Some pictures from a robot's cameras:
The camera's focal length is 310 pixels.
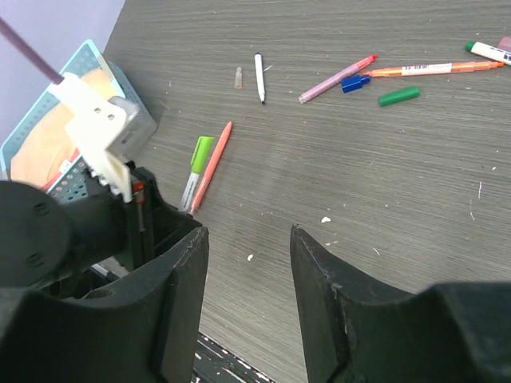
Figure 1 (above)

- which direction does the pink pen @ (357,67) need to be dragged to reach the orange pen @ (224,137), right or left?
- left
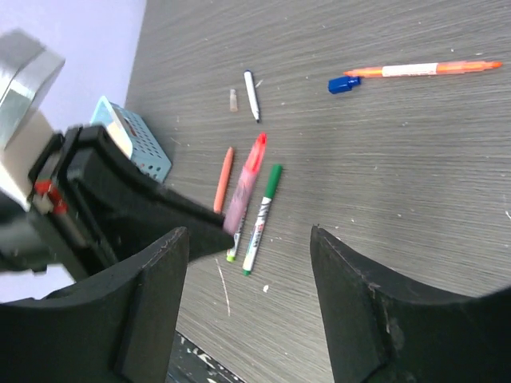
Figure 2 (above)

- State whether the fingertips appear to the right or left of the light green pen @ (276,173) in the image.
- left
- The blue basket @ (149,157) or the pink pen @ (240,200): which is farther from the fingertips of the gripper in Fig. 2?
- the blue basket
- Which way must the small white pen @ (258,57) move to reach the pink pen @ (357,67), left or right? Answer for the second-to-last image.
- right
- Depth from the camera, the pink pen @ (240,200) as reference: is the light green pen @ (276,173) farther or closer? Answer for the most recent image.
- farther
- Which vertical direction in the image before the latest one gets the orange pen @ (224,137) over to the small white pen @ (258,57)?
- up
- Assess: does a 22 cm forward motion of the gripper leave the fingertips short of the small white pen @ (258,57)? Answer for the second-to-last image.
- yes
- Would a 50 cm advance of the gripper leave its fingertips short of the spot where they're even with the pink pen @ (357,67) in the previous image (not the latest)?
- no
